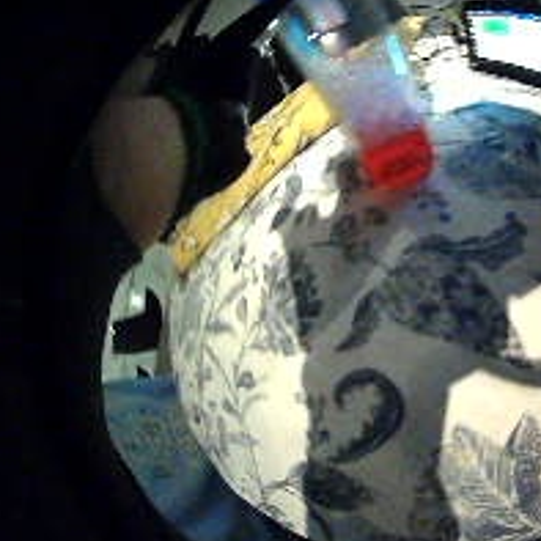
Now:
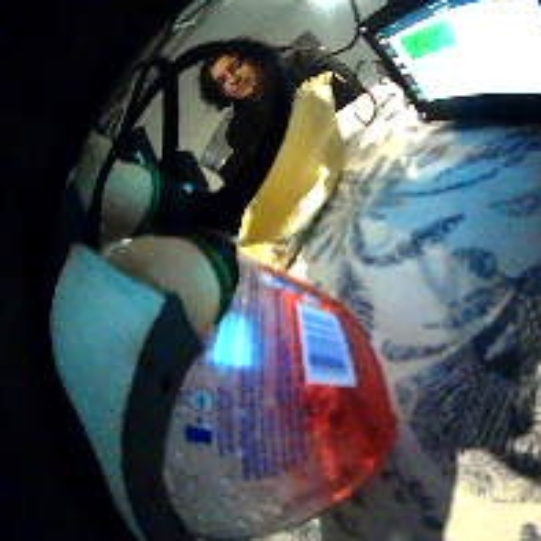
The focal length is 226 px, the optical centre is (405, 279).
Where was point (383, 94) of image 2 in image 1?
[437, 47]
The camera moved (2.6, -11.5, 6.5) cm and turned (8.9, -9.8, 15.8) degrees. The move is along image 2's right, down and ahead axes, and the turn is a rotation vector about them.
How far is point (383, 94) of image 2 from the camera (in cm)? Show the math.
Match in image 1: (437, 47)
Lens distortion: too large to triangulate
Depth ~ 23.7 cm
